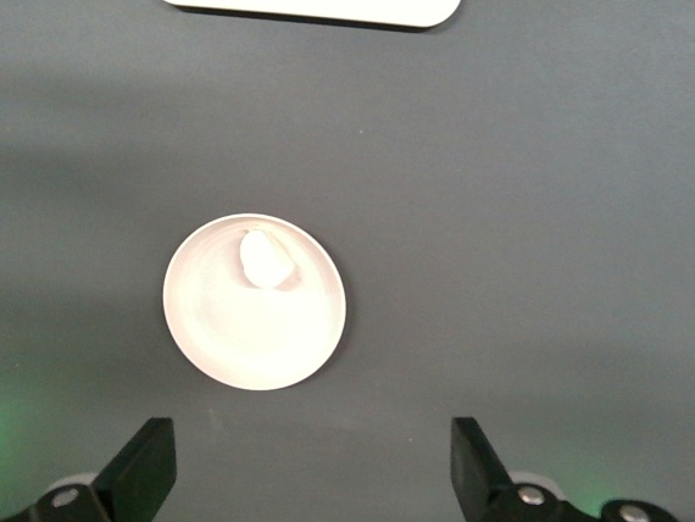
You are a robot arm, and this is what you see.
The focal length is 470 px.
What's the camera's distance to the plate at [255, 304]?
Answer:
52.2 centimeters
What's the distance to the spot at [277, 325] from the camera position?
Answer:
52.5 centimeters
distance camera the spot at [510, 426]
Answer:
55.3 centimeters
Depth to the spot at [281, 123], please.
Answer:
48.6 centimeters
